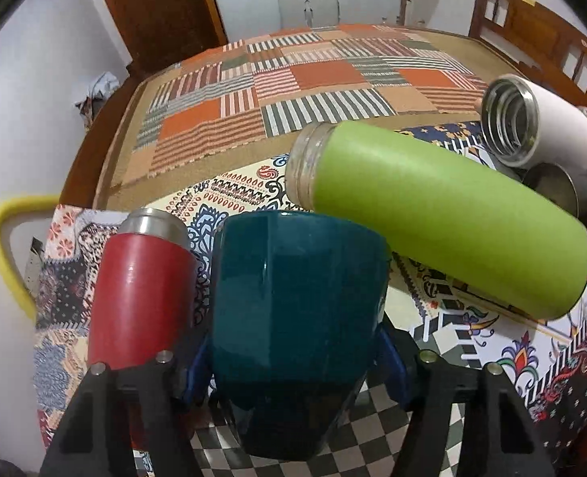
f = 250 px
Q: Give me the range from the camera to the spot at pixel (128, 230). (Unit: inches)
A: 4.4in
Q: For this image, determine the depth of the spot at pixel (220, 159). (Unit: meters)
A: 0.459m
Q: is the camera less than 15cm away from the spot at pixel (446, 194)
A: Yes
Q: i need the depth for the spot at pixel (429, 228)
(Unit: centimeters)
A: 9.6cm
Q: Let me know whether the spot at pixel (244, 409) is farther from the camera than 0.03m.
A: Yes
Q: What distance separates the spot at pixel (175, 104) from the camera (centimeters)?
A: 61.1cm
